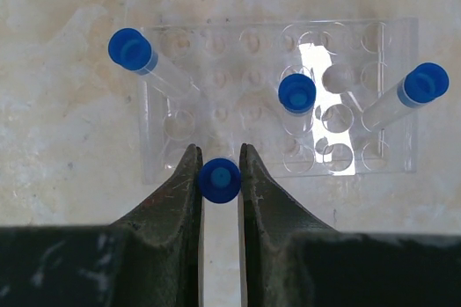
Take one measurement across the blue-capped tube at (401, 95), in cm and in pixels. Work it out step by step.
Actual span: about 1.2 cm
Edges: (395, 85), (412, 111)
Apparent span = sqrt((412 - 395)^2 + (111 - 85)^2) = 31 px
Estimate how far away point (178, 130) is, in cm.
21.4
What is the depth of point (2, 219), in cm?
21.7
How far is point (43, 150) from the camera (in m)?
0.213
